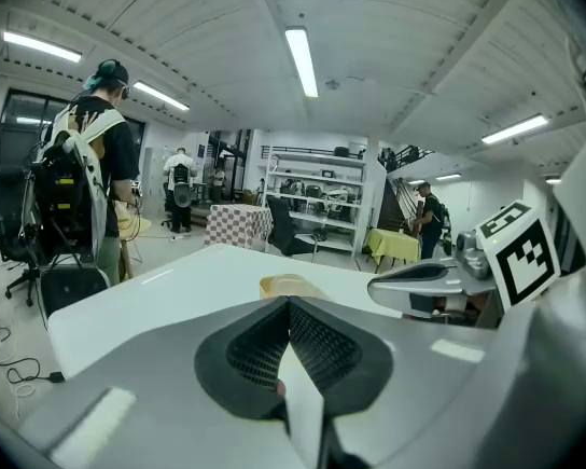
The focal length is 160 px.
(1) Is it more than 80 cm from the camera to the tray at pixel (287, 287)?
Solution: No
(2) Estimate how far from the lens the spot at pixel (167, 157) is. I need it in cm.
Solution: Somewhere near 308.0 cm.
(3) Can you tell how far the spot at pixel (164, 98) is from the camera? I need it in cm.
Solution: 177.8 cm.
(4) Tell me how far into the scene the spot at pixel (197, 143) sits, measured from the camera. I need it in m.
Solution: Depth: 3.951 m.
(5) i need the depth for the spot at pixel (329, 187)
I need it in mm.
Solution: About 3269 mm from the camera.
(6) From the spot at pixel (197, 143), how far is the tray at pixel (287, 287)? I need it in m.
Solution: I'd say 5.308 m.
